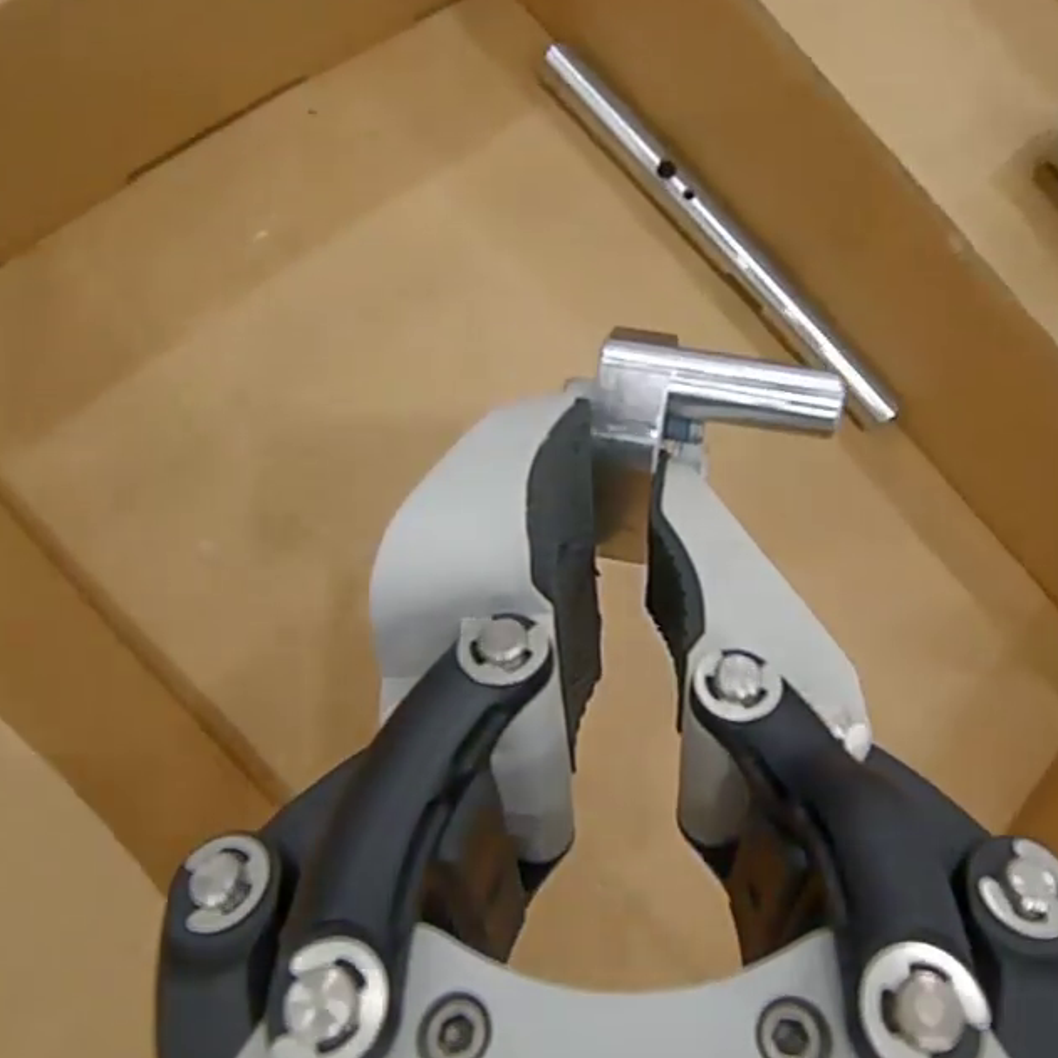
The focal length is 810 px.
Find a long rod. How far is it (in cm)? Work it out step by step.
Pixel: (718, 230)
Endpoints: (546, 51), (888, 423)
Size in the image = √((888 - 546)² + (423 - 51)²) = 505 px
Real size ≈ 15.2 cm
Depth = focal length × real size / size in the image = 810 × 15.2 / 505 = 24.4 cm
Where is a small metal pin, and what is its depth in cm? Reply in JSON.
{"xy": [718, 401], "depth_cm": 13.1}
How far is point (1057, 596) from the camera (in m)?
0.254
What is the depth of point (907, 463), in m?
0.253
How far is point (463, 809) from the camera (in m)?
0.080
